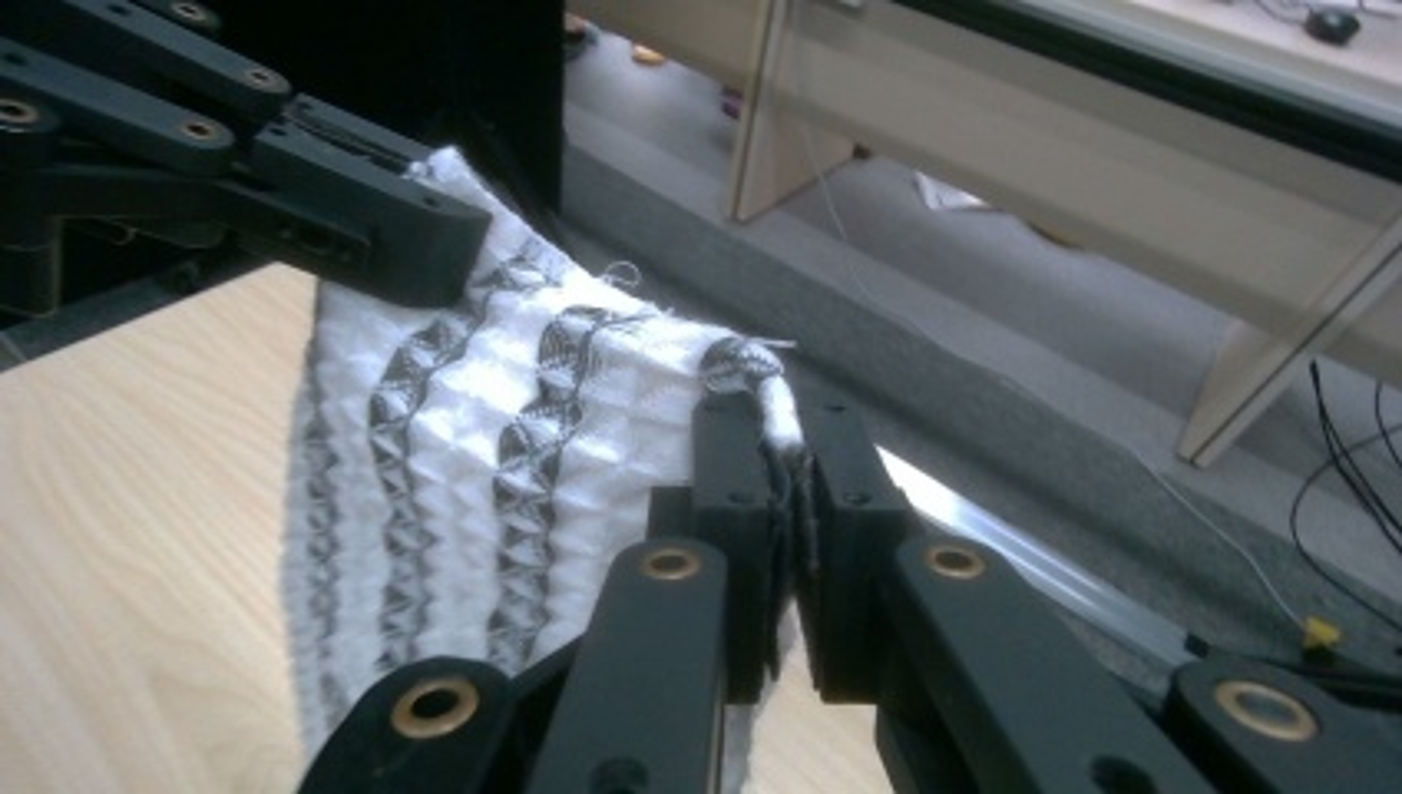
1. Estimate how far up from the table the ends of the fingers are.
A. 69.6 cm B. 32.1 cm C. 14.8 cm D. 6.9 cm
B
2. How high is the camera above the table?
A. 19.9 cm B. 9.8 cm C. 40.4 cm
C
